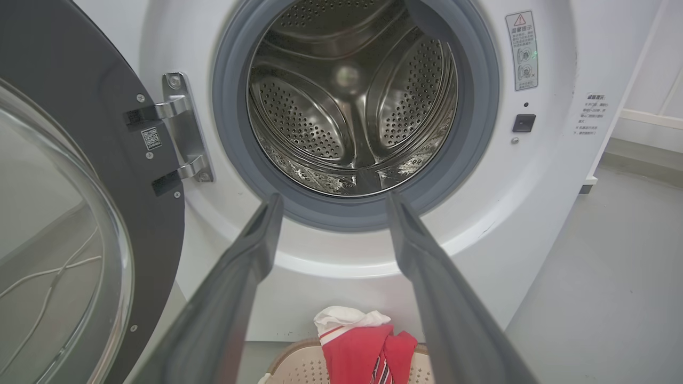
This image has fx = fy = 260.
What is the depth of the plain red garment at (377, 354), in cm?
40.8
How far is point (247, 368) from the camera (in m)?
0.527
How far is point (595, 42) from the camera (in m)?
0.250
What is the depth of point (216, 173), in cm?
36.4
